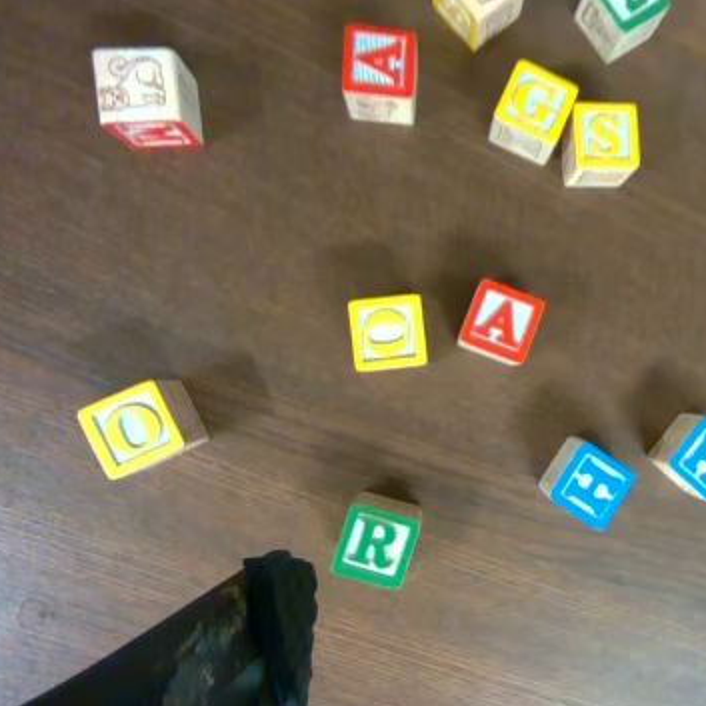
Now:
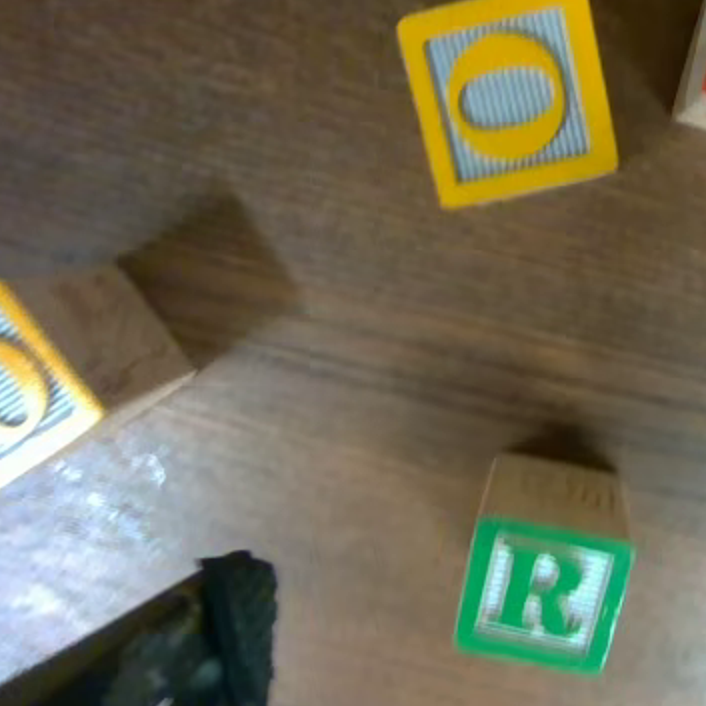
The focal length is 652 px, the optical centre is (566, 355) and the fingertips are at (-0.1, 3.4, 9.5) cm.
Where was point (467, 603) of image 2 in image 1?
[339, 549]
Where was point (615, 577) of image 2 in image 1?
[409, 538]
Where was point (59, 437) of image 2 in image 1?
[158, 454]
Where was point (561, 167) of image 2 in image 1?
[405, 359]
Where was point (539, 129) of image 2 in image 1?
[397, 345]
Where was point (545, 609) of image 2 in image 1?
[376, 553]
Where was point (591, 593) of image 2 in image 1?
[398, 546]
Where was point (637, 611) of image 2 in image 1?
[425, 584]
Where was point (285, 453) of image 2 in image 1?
[247, 484]
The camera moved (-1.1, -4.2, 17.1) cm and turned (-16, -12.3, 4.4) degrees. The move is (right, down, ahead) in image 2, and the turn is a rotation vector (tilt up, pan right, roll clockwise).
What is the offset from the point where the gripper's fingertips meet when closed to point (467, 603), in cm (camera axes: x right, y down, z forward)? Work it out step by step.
Match in image 1: (339, 549)
Lens distortion: small
Without the rotation = (339, 549) rotated by (16, 12.3, -4.4) degrees = (501, 367)
Parallax in y = 367 - 603 = -236 px
Pixels from centre = 367 - 355 = 12 px
Depth = (focal length * move down - pixels from centre * move ahead) / parallax = (652 * (-4.2) - 12 * 17.1) / (-236) = (-2738.4 - 205.2) / (-236) = -2943.6 / (-236) = 12.5 cm
Right of the camera = (x - centre x) * depth / focal length = (467 - 566) * 12.5 / 652 = -1.9 cm
Down from the camera = (y - centre y) * depth / focal length = (603 - 355) * 12.5 / 652 = 4.8 cm
From the fingertips = (right, down, depth) - fingertips = (-1.9, 4.8, 12.5) - (-0.1, 3.4, 9.5) = (-1.8, 1.4, 3.0) cm
If I closed now, would that point be between the fingertips? no
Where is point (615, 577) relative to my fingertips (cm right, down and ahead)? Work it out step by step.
Match in image 1: (409, 538)
Lens distortion: small
Without the rotation = (409, 538) rotated by (16, 12.3, -4.4) degrees = (562, 354)
Parallax in y = 354 - 577 = -223 px
Pixels from centre = 354 - 355 = -1 px
Depth = (focal length * move down - pixels from centre * move ahead) / parallax = (652 * (-4.2) - (-1) * 17.1) / (-223) = (-2738.4 - (-17.1)) / (-223) = -2721.3 / (-223) = 12.2 cm
Right of the camera = (x - centre x) * depth / focal length = (615 - 566) * 12.2 / 652 = 0.9 cm
Down from the camera = (y - centre y) * depth / focal length = (577 - 355) * 12.2 / 652 = 4.2 cm
From the fingertips = (right, down, depth) - fingertips = (0.9, 4.2, 12.2) - (-0.1, 3.4, 9.5) = (1.0, 0.8, 2.7) cm
If I closed now, would that point be between the fingertips? no
